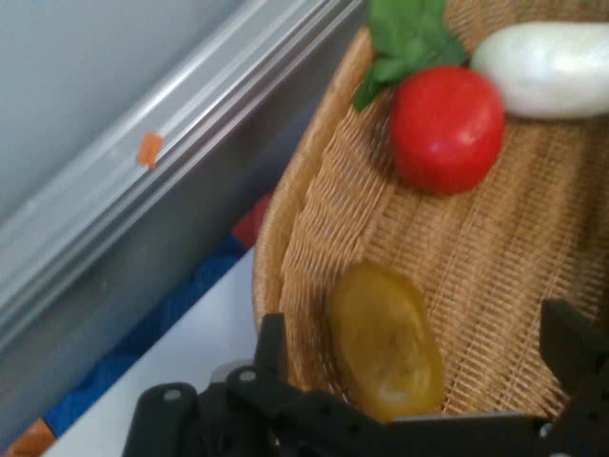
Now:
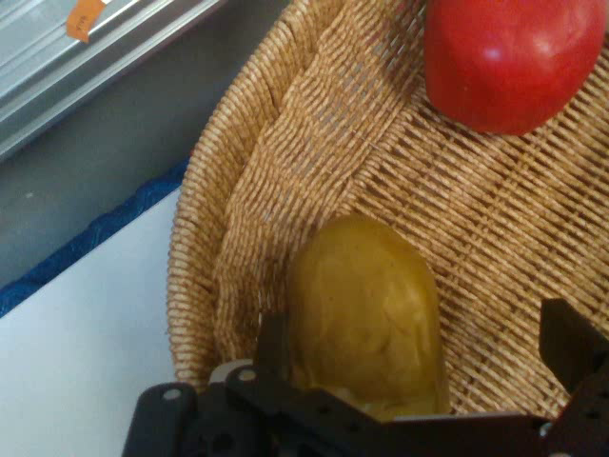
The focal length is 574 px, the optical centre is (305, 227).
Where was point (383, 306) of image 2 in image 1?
[389, 314]
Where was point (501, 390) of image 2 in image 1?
[483, 364]
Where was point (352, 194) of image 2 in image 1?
[361, 247]
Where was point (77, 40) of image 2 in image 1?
[146, 168]
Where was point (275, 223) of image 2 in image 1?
[312, 274]
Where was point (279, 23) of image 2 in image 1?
[296, 153]
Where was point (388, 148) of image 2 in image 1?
[381, 212]
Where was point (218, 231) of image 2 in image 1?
[278, 284]
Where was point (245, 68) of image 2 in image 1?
[280, 184]
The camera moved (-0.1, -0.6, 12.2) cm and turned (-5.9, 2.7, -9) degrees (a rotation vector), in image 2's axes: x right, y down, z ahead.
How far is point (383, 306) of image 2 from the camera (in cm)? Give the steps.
Same point in image 1: (389, 314)
Lens distortion: small
With the camera's turn undone = (389, 314) rotated by (5.9, -2.7, 9) degrees = (351, 264)
Shift in y = 264 − 306 = -42 px
Pixels from centre = 264 − 227 = 37 px
Depth = (focal length × move down − pixels from centre × move ahead) ÷ shift = (574 × (-0.6) − 37 × 12.2) ÷ (-42) = (-344.4 − 451.4) ÷ (-42) = -795.8 ÷ (-42) = 18.9 cm
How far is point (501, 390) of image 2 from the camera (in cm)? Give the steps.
Same point in image 1: (483, 364)
Lens distortion: small
With the camera's turn undone = (483, 364) rotated by (5.9, -2.7, 9) degrees = (432, 325)
Shift in x = 432 − 501 = -69 px
Pixels from centre = 432 − 305 = 127 px
Depth = (focal length × move right − pixels from centre × move ahead) ÷ shift = (574 × (-0.1) − 127 × 12.2) ÷ (-69) = (-57.4 − 1549.4) ÷ (-69) = -1606.8 ÷ (-69) = 23.3 cm
